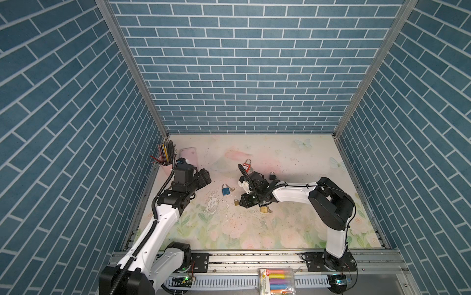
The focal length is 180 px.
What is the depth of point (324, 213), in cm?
49.9
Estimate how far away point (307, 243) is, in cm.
78.6
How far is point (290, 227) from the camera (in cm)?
83.5
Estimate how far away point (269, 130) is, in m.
1.26
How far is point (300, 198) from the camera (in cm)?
57.7
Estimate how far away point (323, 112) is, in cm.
114.4
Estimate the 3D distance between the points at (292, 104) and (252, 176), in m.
0.58
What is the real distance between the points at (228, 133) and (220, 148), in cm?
17.6
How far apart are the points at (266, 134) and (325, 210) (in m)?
0.82
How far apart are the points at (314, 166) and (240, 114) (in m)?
0.55
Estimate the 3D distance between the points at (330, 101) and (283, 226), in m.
0.77
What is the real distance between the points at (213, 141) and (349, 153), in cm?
87.9
